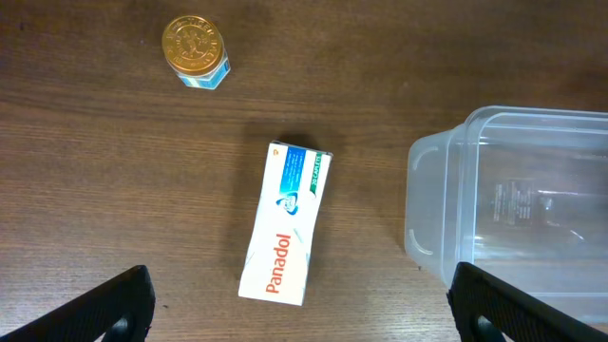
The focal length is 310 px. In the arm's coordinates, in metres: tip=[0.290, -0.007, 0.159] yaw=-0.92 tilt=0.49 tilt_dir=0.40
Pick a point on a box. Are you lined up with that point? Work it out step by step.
Box: at (275, 271)
Spot straight below the gripper: (280, 219)
Gap right in the picture ≈ -0.002 m
Gap up in the picture ≈ -0.039 m
Picture right, in the arm's axes = (cos(yaw), sin(yaw)) = (cos(-0.92), sin(-0.92)) = (0.606, -0.796)
Picture up, in the arm's axes = (-sin(yaw), cos(yaw)) = (0.796, 0.606)
Move = gap right · picture right + gap up · picture up = -0.002 · (0.606, -0.796) + (-0.039) · (0.796, 0.606) = (-0.032, -0.022) m
Target = tip + move = (0.290, -0.007) + (-0.032, -0.022) = (0.258, -0.029) m
Distance to move = √((-0.032)² + (-0.022)²) = 0.039 m
Lined up (within 0.02 m)? 0.039 ≥ 0.02, so no
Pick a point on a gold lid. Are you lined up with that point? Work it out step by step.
Gold lid: at (193, 44)
Spot straight below the gripper: (280, 219)
Gap right in the picture ≈ -0.061 m
Gap up in the picture ≈ 0.122 m
Picture right, in the arm's axes = (cos(yaw), sin(yaw)) = (cos(-0.92), sin(-0.92)) = (0.606, -0.796)
Picture up, in the arm's axes = (-sin(yaw), cos(yaw)) = (0.796, 0.606)
Move = gap right · picture right + gap up · picture up = -0.061 · (0.606, -0.796) + 0.122 · (0.796, 0.606) = (0.060, 0.122) m
Target = tip + move = (0.290, -0.007) + (0.060, 0.122) = (0.350, 0.115) m
Distance to move = √(0.060² + 0.122²) = 0.136 m
Lined up (within 0.02 m)? 0.136 ≥ 0.02, so no
